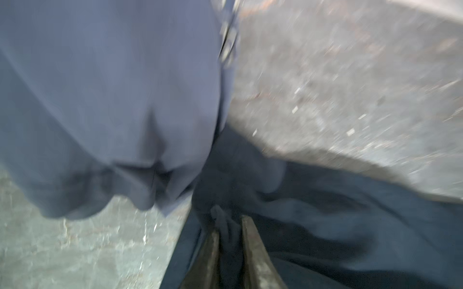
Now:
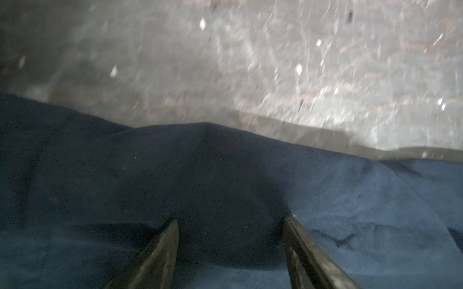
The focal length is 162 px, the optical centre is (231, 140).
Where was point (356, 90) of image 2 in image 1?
[394, 145]
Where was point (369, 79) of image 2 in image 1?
[403, 138]
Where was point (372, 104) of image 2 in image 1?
[408, 155]
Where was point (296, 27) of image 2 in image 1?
[347, 108]
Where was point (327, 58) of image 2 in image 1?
[369, 125]
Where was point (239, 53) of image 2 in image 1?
[315, 123]
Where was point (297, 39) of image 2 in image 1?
[348, 114]
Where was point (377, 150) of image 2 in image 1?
[418, 189]
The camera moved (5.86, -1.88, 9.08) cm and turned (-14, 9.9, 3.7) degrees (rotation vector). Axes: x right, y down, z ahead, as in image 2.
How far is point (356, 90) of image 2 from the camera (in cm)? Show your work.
Same point in image 1: (394, 145)
Lens distortion: small
With the camera's turn undone = (394, 145) rotated by (14, -9.9, -3.7) degrees = (348, 98)
Disparity in x = 348 - 356 = -8 px, too small to triangulate
Estimated depth ≈ 13.5 cm
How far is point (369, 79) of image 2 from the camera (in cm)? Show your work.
Same point in image 1: (403, 138)
Lens distortion: small
With the camera's turn undone = (403, 138) rotated by (14, -9.9, -3.7) degrees = (356, 92)
Disparity in x = 356 - 369 = -13 px
Pixels from centre = 356 - 231 = 125 px
Depth = (focal length · move right - pixels from centre · move ahead) / disparity = (162 · 5.86 - 125 · 9.08) / (-13) = (949.32 - 1135) / (-13) = -185.68 / (-13) = 14.3 cm
